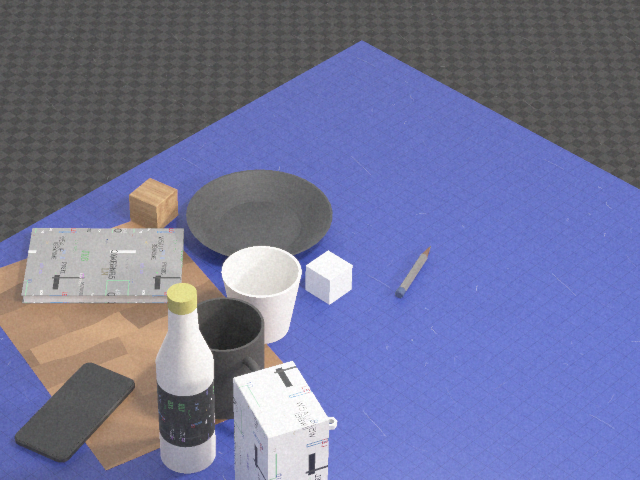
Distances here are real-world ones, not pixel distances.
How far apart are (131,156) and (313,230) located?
148.1 centimetres

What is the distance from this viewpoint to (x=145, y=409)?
81.27 inches

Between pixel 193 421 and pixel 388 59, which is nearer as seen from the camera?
pixel 193 421

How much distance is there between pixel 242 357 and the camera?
6.571 ft

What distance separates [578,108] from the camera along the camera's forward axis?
387.9 cm

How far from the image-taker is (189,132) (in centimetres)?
378.9

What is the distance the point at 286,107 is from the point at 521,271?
449mm

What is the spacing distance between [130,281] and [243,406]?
15.97 inches

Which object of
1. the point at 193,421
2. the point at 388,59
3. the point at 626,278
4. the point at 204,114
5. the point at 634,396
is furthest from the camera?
the point at 204,114

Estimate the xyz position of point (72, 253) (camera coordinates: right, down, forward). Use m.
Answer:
(-0.302, 0.016, 2.254)

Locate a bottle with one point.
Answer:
(185, 387)

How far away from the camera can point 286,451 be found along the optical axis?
5.986ft

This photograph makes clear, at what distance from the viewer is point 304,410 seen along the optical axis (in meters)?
1.83

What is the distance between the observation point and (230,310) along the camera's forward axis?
6.781ft

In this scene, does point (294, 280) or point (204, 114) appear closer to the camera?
point (294, 280)

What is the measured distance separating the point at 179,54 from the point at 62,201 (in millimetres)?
559

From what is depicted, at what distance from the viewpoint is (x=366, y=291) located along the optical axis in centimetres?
222.8

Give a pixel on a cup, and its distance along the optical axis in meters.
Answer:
[265, 285], 2.182 meters

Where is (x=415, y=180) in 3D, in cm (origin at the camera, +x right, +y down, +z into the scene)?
(12.4, -7.7, 240.1)
